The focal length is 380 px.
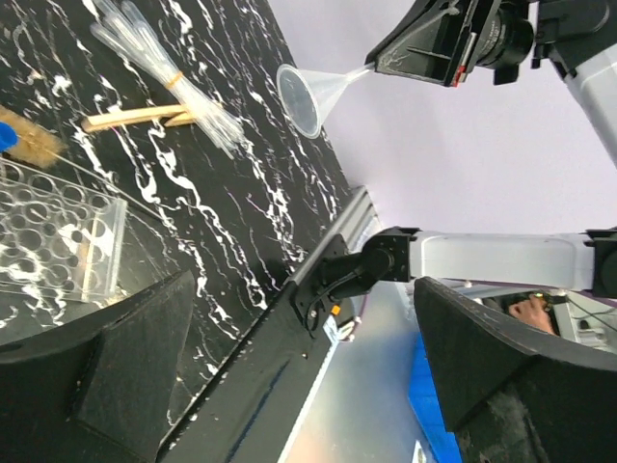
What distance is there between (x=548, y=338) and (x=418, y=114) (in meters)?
0.696

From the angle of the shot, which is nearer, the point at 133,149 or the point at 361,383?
the point at 133,149

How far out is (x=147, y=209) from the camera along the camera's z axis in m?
0.339

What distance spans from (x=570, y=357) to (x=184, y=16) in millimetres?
518

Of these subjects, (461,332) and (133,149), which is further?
(133,149)

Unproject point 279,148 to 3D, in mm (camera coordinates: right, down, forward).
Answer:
(-46, -130, 562)

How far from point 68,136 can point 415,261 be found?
15.26 inches

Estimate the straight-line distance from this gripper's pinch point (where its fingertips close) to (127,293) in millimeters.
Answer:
220

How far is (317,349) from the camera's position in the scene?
1.684ft

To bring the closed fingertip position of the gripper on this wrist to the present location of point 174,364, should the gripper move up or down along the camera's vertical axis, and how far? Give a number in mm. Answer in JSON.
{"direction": "down", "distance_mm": 24}

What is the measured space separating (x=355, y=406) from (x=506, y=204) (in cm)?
48.2

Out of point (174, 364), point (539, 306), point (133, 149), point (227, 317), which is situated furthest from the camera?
point (539, 306)

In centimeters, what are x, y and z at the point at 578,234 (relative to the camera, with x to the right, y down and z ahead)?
(30.0, 0.0, 41.5)

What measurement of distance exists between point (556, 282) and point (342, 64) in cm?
53.5

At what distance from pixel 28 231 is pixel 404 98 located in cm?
64.3

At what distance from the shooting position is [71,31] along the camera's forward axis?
0.322 metres

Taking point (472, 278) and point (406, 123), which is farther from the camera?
point (406, 123)

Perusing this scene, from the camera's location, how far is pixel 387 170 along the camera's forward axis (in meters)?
0.791

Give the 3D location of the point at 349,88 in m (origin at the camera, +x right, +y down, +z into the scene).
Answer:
(0.078, -0.289, 0.738)

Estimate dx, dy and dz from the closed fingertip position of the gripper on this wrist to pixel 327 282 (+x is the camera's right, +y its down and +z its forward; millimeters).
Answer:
(27, 48, 394)

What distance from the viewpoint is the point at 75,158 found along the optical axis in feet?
0.978

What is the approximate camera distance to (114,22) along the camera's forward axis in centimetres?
32.9

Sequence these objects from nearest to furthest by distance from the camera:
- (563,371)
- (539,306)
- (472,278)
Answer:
(563,371) → (472,278) → (539,306)

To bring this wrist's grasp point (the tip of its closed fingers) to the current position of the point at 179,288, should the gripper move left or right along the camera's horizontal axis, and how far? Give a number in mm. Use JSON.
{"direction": "left", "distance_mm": 44}

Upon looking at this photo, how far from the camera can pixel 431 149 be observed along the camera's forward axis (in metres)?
0.738

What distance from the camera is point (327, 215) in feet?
2.105

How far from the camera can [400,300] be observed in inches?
32.56
